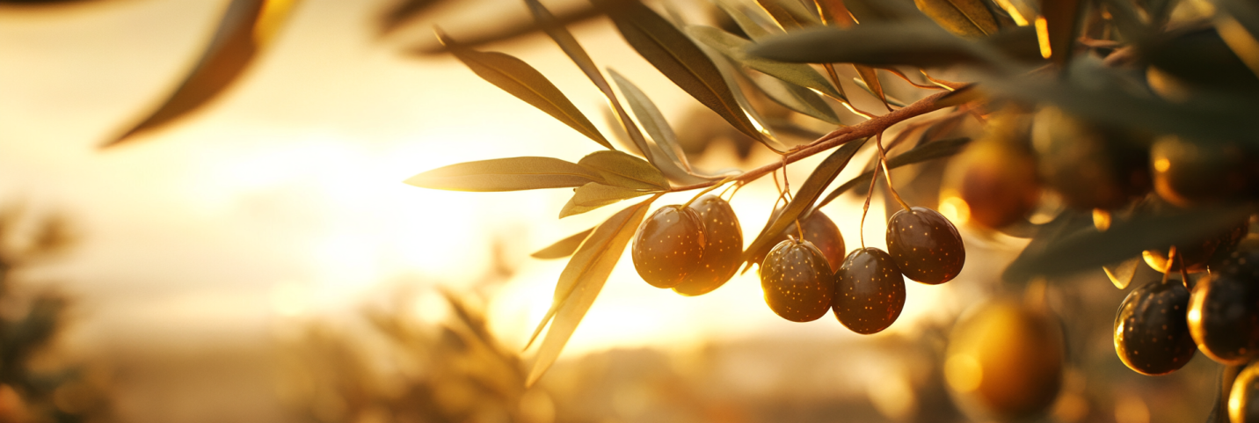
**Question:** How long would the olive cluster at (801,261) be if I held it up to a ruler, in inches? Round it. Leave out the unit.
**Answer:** 3

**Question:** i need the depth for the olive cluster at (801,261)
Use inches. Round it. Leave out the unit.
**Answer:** 6

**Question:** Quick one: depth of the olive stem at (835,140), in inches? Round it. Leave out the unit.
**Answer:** 7

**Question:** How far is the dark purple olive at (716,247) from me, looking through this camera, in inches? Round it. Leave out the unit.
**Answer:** 7

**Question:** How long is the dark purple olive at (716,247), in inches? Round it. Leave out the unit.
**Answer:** 1

